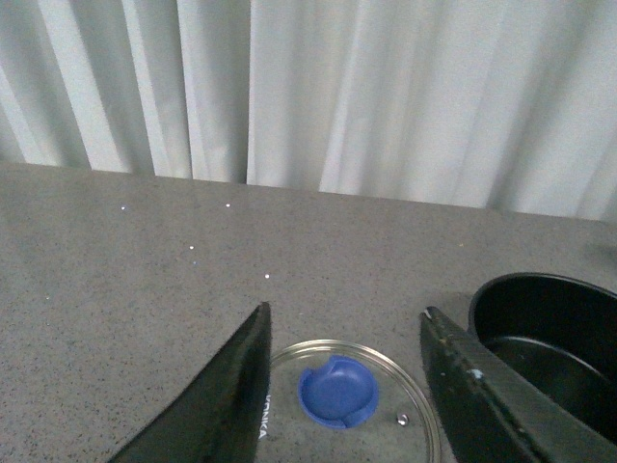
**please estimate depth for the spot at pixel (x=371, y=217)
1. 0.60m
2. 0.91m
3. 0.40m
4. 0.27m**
1.

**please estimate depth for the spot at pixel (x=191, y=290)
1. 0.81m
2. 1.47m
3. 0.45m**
3.

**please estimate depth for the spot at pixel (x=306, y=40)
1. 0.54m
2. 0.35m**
1.

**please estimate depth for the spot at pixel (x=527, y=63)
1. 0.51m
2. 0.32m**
1.

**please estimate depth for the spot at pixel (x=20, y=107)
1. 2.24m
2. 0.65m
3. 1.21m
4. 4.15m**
2.

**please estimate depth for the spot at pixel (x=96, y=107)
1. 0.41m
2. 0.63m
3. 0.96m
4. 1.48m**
2.

